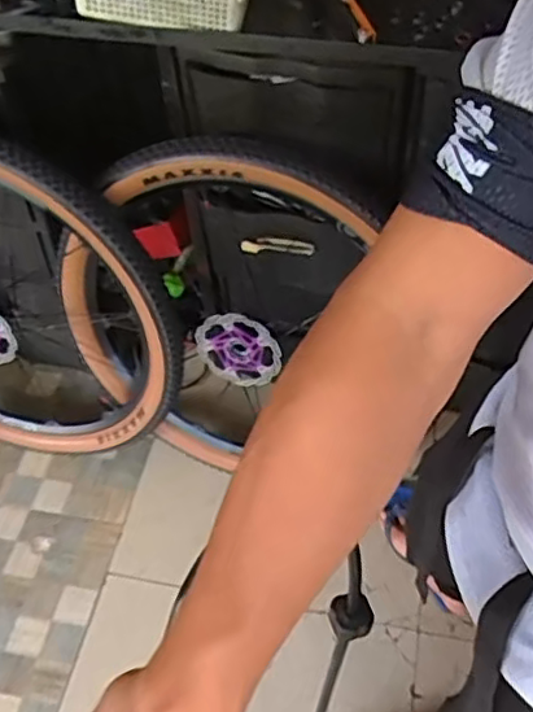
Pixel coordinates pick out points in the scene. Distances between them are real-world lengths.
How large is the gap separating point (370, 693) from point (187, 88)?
3.445 ft

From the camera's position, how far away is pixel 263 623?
1.203ft

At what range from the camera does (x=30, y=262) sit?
1.49 meters

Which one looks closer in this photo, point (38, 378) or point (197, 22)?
point (197, 22)

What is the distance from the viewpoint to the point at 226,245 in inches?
48.18

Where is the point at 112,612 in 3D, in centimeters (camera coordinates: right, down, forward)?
(-28.6, 47.7, 140.4)

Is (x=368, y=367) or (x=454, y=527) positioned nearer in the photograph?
(x=368, y=367)

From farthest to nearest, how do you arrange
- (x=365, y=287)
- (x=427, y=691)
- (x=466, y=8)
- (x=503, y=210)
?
1. (x=427, y=691)
2. (x=466, y=8)
3. (x=365, y=287)
4. (x=503, y=210)

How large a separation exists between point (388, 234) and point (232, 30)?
73.6 cm

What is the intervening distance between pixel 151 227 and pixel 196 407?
0.42 metres

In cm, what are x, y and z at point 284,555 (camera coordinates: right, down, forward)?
(0.9, 9.7, 36.2)

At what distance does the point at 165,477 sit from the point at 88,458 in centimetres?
17.1

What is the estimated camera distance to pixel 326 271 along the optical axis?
116.1 cm

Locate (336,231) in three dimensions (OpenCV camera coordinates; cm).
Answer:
(10.8, -19.2, 109.9)

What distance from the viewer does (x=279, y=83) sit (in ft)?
3.34

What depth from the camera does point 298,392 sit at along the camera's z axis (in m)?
0.36

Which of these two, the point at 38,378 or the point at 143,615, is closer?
the point at 143,615

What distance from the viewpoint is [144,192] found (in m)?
1.16

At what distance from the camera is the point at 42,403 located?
1704 millimetres

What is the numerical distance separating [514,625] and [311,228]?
29.13 inches

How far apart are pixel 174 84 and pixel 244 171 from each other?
174mm

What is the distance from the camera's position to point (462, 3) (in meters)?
0.96

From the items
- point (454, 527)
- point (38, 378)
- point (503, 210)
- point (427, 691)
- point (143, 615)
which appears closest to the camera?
point (503, 210)
